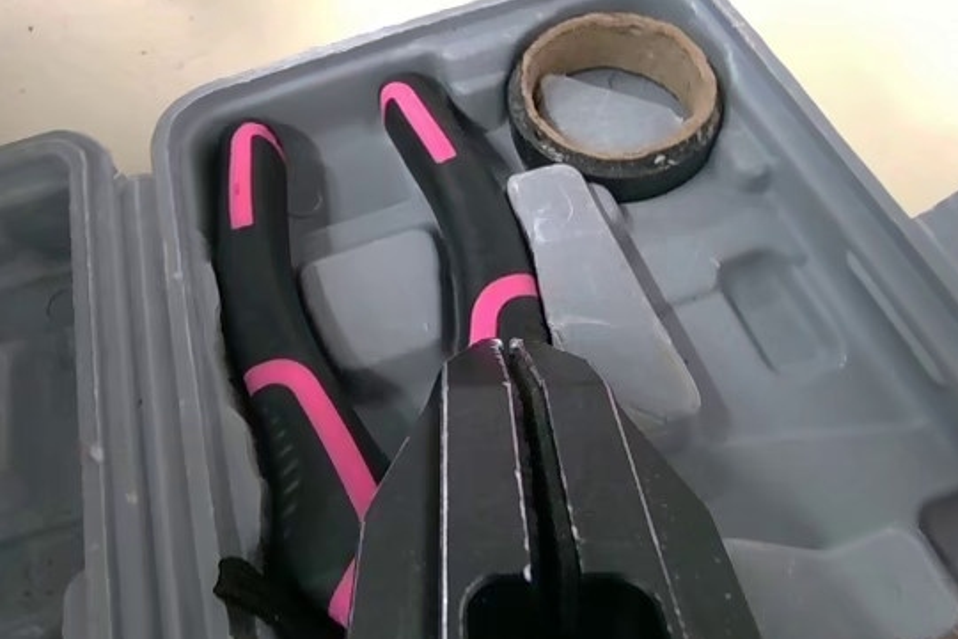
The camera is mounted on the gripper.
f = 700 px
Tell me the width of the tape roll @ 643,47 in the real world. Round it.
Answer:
4 cm, roughly.
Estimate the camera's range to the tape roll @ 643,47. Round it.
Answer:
13 cm from the camera.
